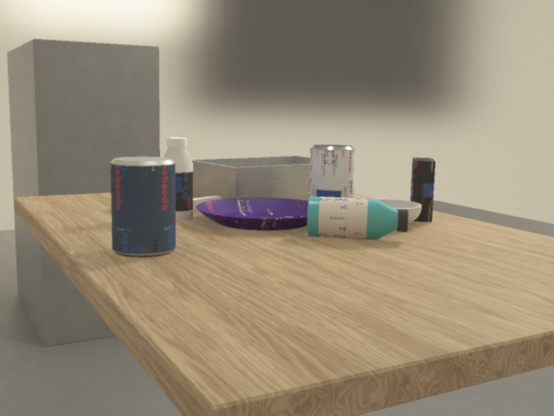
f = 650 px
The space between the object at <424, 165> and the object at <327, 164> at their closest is 94 millimeters.
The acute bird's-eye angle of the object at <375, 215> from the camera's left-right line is 9 degrees.
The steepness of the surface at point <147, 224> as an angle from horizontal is 90 degrees.
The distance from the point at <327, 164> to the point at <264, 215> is 133 millimeters.
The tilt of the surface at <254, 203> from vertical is 53 degrees.
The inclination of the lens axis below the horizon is 9 degrees.
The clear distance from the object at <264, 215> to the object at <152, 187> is 115 millimeters.
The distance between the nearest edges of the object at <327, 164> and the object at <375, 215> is 155 millimeters.
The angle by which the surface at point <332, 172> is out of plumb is 0 degrees.
